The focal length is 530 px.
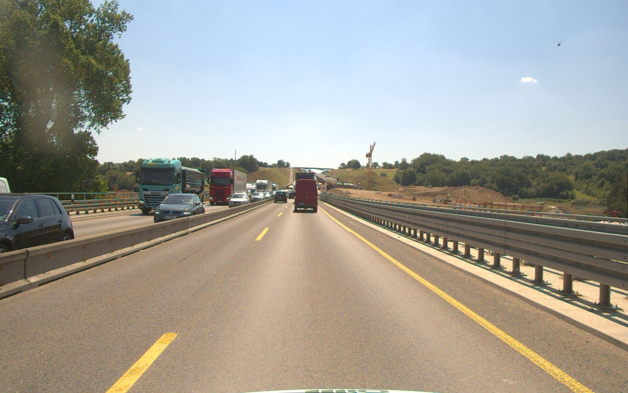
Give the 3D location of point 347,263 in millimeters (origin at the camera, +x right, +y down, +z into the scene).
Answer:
(646, 1507, 11896)

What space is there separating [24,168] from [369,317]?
168 feet

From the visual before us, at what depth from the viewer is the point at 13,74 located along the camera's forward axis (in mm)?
53360

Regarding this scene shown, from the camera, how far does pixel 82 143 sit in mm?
50125

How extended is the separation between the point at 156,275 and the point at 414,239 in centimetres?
1027

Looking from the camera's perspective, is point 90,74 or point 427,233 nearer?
point 427,233

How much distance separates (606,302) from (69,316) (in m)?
7.03

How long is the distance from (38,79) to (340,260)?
47573mm

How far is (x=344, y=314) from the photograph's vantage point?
21.9 feet

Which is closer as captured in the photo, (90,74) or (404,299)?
(404,299)

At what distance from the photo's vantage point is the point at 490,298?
805 cm

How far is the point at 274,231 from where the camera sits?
69.9 feet

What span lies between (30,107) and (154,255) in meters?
47.4

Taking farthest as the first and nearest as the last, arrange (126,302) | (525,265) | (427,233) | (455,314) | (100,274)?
1. (427,233)
2. (525,265)
3. (100,274)
4. (126,302)
5. (455,314)

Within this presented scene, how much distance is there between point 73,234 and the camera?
12027 mm

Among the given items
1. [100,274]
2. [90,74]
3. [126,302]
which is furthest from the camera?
[90,74]

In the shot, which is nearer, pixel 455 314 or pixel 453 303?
pixel 455 314

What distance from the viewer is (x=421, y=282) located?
9.48 metres

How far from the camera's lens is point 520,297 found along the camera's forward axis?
26.6 ft

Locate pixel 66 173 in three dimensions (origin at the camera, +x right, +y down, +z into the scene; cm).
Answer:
(-2346, -177, 4901)

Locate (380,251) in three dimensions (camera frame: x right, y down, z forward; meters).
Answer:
(1.69, 1.53, 14.65)

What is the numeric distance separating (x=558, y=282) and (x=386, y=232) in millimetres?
12058

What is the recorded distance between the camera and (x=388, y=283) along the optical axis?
9291mm
